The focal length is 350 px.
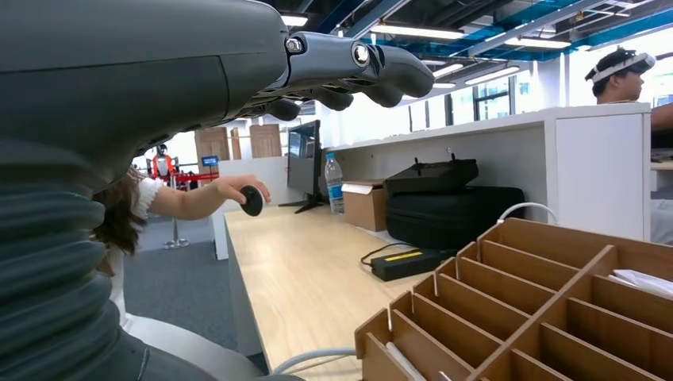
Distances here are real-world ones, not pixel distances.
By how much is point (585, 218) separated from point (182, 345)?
84.6 centimetres

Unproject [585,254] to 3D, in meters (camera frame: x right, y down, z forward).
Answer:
(0.178, 0.044, 0.243)

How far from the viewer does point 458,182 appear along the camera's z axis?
28.22 inches

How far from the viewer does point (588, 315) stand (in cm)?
19.8

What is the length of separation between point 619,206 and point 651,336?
0.435m

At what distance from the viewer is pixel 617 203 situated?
0.510 meters

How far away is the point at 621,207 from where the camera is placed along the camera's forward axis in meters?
0.511

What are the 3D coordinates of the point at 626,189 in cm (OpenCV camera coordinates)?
(44.0, -0.6, 51.6)

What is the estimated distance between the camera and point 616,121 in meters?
0.491

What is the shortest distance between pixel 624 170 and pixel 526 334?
1.523 ft

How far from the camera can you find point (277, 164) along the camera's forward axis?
1.737 meters

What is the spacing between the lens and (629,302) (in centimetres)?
19.8

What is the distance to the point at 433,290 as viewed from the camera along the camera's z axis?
0.297 meters

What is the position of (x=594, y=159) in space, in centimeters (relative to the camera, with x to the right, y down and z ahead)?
(37.1, -4.9, 48.9)

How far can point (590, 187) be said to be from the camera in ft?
1.616
